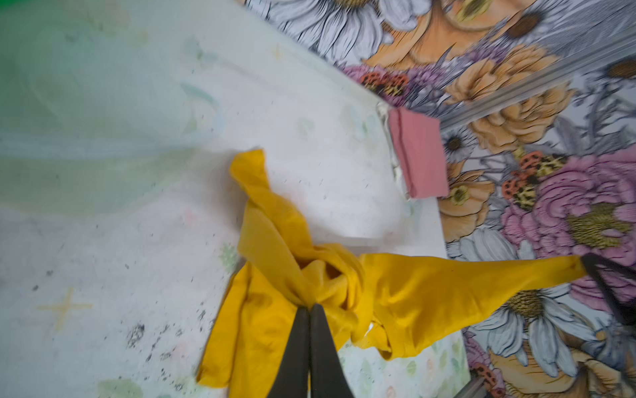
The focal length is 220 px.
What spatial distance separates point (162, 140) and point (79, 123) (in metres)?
0.070

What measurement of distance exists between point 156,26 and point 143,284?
0.973ft

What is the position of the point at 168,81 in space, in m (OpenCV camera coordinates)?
(-0.190, -0.139, 0.273)

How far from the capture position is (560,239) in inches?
22.85

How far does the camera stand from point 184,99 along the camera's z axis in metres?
0.282

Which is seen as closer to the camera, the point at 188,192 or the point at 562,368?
the point at 188,192

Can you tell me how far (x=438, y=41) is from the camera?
0.511m

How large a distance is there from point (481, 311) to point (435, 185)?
417 millimetres

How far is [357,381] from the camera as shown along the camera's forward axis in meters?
0.369

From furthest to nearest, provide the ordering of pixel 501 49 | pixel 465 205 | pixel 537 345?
pixel 465 205 > pixel 537 345 > pixel 501 49

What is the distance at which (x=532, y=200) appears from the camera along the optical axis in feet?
2.045

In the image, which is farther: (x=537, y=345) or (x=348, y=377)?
(x=537, y=345)

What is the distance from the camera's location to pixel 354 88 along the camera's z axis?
0.556 metres

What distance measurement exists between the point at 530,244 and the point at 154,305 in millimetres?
829

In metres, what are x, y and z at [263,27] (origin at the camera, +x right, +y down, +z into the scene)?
(-0.100, -0.294, 0.400)

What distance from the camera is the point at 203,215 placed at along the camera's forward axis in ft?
0.884

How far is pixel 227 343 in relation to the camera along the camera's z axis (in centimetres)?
25.4

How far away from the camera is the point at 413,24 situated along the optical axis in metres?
0.468

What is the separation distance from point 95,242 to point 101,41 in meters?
0.208

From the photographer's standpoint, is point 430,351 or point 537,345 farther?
point 537,345

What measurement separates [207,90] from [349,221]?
311 millimetres

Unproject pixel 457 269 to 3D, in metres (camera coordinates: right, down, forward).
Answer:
(0.180, 0.084, 0.300)

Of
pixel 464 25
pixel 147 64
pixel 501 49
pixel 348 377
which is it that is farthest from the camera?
pixel 501 49
